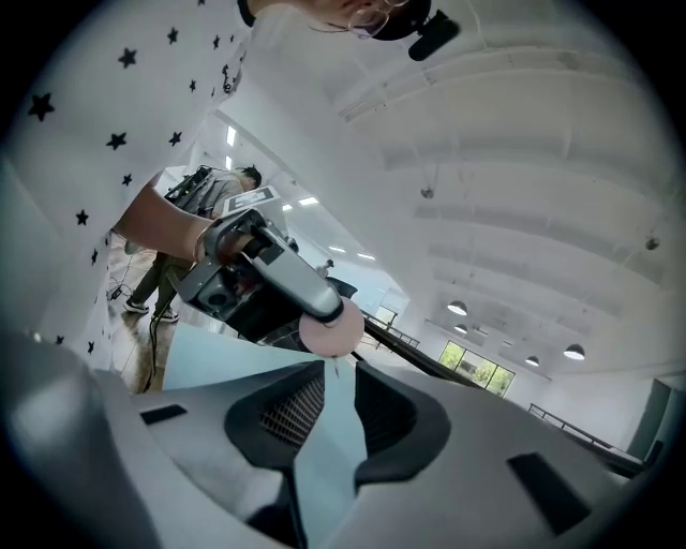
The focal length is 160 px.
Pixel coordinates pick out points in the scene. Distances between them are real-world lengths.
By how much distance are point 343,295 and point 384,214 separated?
9.151 feet

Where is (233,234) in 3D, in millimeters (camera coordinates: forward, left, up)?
(135, 105, 42)

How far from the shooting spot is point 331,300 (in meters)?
0.122

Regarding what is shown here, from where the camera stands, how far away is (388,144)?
215.4cm

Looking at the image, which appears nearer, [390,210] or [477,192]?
[477,192]

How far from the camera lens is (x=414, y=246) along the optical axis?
4.289m

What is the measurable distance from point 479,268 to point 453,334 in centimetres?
304.0

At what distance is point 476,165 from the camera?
5.530 ft

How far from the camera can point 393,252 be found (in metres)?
3.993

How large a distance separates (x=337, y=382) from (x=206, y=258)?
0.659 metres

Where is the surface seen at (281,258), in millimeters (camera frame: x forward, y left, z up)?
(127, 51, 15)

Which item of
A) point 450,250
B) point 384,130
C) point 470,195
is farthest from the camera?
point 450,250

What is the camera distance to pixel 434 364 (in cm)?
69.2

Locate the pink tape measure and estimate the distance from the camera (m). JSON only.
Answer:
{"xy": [330, 331], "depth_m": 0.125}

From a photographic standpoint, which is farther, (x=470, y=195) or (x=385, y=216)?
(x=385, y=216)

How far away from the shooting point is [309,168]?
2035 millimetres

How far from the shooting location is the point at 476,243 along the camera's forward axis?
301.8cm

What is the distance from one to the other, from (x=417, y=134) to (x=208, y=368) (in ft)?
10.081
